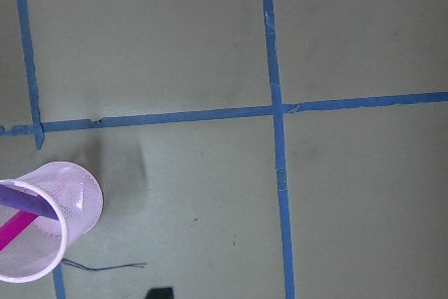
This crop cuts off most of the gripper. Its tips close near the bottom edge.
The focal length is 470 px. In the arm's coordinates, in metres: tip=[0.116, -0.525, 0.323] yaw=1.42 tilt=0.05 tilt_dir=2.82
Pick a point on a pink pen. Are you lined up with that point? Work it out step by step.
Pink pen: at (20, 221)
Spot straight below the gripper: (289, 161)
Error right in the image ≈ -0.241 m
Error up in the image ≈ -0.037 m
Image right, in the arm's axes = (cos(yaw), sin(yaw)) = (cos(1.42), sin(1.42)) = (0.150, 0.989)
Image up, in the arm's axes = (-sin(yaw), cos(yaw)) = (-0.989, 0.150)
Move = error right × image right + error up × image up = -0.241 × (0.150, 0.989) + (-0.037) × (-0.989, 0.150) = (0.000, -0.244) m
Goal = tip + move = (0.116, -0.525) + (0.000, -0.244) = (0.116, -0.769) m
Length of the move = √(0.000² + (-0.244)²) = 0.244 m
Lined up (within 0.02 m)? 0.244 ≥ 0.02, so no
